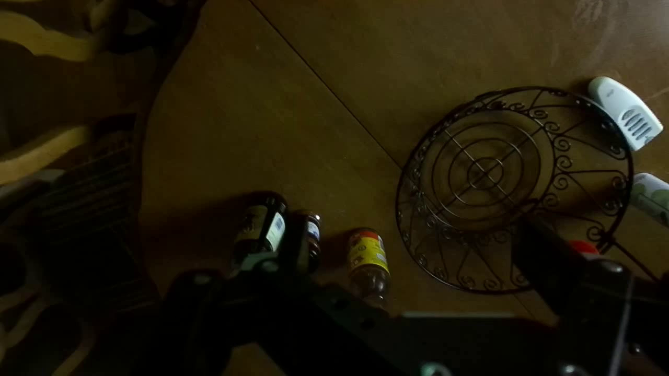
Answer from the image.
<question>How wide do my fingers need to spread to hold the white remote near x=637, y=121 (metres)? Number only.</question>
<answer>0.043</answer>
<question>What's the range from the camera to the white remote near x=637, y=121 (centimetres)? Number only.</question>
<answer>54.4</answer>
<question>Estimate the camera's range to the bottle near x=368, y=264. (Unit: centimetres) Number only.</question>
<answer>54.3</answer>
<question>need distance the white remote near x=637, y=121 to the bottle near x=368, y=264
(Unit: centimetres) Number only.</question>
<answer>43.2</answer>
